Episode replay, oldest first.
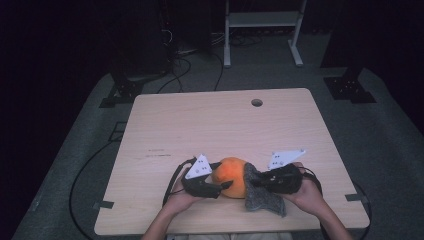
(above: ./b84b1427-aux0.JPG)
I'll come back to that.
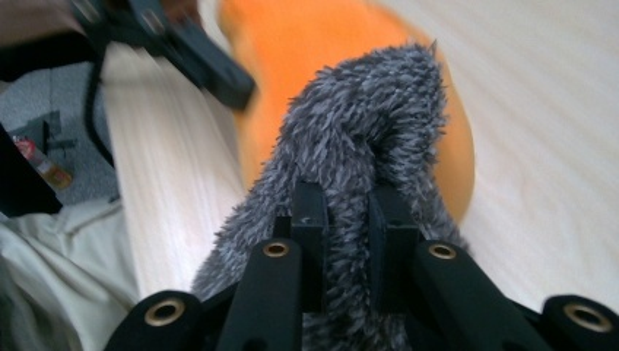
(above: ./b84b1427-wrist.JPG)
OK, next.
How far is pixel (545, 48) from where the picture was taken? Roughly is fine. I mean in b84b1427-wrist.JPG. 27 centimeters
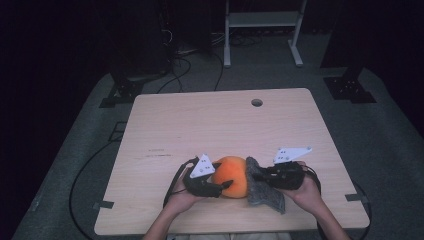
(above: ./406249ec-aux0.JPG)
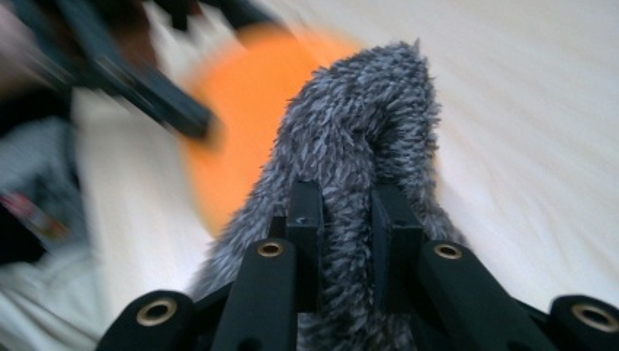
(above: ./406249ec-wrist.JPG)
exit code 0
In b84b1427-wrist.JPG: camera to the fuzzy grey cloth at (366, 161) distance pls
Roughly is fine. 9 centimeters
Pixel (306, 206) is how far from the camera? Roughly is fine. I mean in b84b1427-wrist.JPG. 8 centimeters
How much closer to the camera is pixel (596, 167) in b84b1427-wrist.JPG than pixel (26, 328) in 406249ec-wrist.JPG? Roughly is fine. 7 centimeters
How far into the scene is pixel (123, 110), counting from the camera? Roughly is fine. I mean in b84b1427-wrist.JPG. 27 centimeters
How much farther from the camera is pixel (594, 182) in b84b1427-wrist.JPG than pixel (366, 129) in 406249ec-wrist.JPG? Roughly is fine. 11 centimeters
